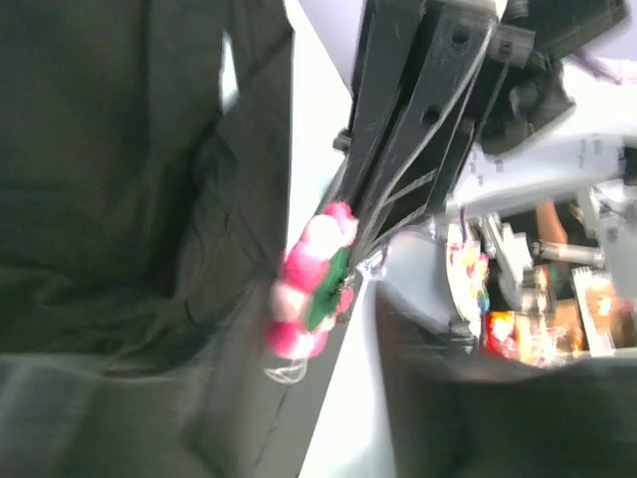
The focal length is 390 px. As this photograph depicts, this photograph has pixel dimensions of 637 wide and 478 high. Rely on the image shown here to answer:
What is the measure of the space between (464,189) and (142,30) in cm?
37.7

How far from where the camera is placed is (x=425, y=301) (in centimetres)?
73.5

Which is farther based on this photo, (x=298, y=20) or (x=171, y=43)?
(x=298, y=20)

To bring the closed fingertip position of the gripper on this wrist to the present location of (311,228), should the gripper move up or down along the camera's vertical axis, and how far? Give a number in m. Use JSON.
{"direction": "up", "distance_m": 0.023}

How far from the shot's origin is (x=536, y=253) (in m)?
1.431

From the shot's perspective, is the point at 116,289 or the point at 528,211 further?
the point at 528,211

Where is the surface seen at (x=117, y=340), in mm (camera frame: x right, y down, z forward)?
(-134, 64, 254)

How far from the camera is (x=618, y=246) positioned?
951 millimetres

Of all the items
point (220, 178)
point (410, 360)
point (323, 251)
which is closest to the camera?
point (410, 360)

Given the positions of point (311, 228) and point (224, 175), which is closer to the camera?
point (311, 228)

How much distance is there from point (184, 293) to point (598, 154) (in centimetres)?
44.5

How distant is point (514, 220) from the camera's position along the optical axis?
56.96 inches

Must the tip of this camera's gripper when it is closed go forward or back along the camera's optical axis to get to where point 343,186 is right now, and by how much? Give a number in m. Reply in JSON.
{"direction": "forward", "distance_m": 0.044}

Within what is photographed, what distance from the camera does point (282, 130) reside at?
1.576ft

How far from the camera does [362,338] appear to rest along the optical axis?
52.9 cm

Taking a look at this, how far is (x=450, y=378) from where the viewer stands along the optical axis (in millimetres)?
61

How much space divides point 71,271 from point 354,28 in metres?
0.620

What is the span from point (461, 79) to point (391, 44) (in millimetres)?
35

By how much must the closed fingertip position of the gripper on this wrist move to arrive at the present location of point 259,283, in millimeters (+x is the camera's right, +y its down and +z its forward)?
(-61, 24, 242)

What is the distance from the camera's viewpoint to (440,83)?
170mm

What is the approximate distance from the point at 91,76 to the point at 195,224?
13.9 centimetres

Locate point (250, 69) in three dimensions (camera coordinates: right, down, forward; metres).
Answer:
(-0.087, -0.210, 0.471)

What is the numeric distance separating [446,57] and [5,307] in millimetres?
263

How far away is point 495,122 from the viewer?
0.899 ft

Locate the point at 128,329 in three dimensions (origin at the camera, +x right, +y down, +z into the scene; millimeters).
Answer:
(-128, 58, 257)

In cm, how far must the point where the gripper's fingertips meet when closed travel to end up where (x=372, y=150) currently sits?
7.2

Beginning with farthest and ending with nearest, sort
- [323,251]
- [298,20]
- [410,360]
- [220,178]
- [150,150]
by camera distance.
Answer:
[298,20] → [220,178] → [150,150] → [323,251] → [410,360]
